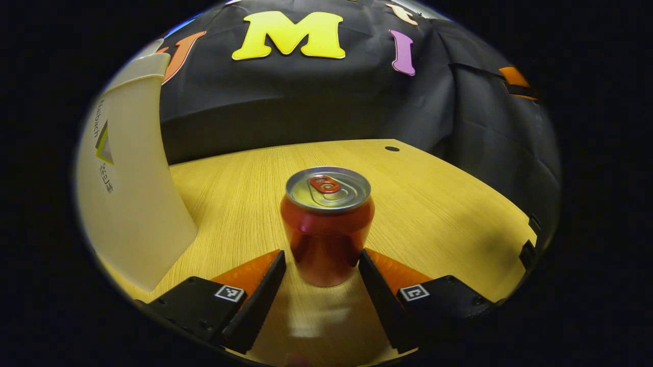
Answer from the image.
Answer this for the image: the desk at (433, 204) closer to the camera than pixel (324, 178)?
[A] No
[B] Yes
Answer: A
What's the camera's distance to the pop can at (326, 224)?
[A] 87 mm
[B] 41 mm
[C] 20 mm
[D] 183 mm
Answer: A
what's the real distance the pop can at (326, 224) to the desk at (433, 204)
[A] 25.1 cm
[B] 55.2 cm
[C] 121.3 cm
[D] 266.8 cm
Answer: A
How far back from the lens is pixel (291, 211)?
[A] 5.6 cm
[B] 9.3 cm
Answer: B
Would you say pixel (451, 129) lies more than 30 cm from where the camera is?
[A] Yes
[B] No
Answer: A
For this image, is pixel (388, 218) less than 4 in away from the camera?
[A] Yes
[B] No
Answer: B
